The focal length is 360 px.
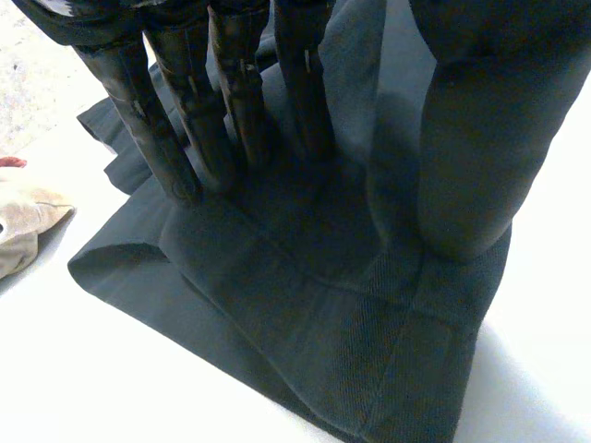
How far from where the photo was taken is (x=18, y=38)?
56.6cm

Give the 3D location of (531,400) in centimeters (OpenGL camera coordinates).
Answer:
(8.2, -6.1, -12.5)

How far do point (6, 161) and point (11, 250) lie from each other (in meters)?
0.322

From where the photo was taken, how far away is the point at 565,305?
0.142 m

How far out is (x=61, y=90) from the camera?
2.035 ft

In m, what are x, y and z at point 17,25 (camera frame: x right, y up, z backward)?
(-0.433, 0.310, -0.559)

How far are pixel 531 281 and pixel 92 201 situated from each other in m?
0.300

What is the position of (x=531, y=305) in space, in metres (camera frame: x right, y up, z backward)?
(0.095, -0.033, -0.145)

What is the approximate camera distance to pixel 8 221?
21.1 cm

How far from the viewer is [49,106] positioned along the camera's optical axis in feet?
2.034

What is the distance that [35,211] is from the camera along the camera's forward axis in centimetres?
23.9

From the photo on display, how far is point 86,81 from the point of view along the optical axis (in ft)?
2.082

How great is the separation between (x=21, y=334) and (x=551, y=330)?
0.268 metres

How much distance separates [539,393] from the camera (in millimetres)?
126

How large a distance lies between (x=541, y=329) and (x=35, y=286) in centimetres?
28.6

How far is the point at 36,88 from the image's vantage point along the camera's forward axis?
600mm

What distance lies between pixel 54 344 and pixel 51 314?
2.4 cm
